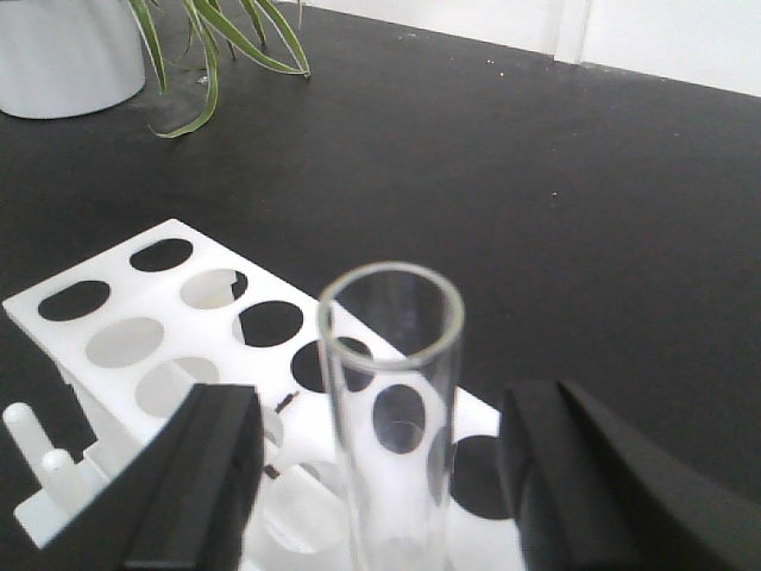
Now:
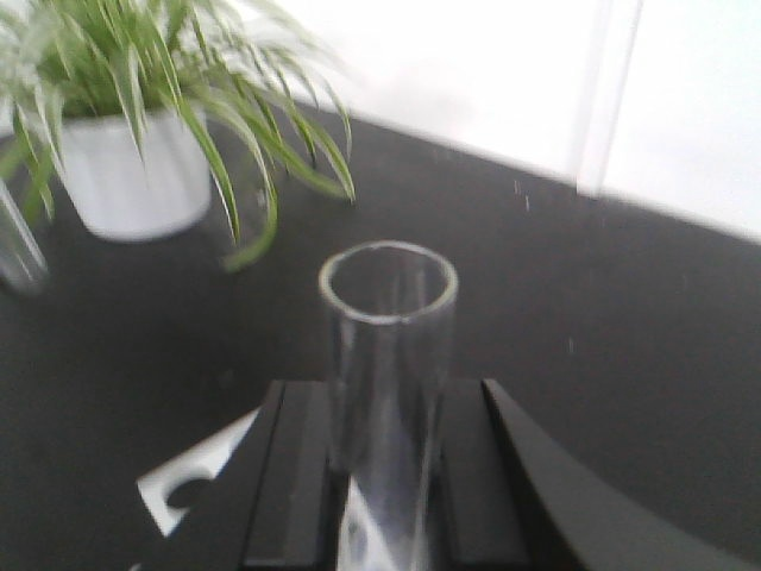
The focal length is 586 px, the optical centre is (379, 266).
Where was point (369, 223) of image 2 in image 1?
[325, 96]
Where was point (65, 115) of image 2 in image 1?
out of view
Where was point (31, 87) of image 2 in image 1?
out of view
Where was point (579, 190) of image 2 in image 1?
[557, 57]
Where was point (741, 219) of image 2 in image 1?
[733, 72]
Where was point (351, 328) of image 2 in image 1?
moved
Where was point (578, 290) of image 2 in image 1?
[560, 147]
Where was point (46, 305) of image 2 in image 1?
out of view
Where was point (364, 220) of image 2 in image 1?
[320, 94]
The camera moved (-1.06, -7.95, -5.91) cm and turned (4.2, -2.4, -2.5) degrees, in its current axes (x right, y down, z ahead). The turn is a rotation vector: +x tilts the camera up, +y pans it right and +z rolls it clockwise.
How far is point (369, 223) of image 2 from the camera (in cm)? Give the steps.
In image 1: (325, 96)
Lens distortion: small
With the camera's turn undone = (325, 96) rotated by (-4.2, 2.4, 2.5) degrees = (357, 140)
Disparity in y = 140 − 223 = -83 px
Pixels from centre = 140 − 266 = -126 px
Depth = (focal length × move down − pixels from centre × move ahead) / disparity = (586 × (-7.95) − (-126) × (-5.91)) / (-83) = (-4658.7 − 744.66) / (-83) = -5403.36 / (-83) = 65.1 cm
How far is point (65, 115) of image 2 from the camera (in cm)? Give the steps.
In image 1: out of view, so can't triangulate
Estimated depth ≈ 53.9 cm
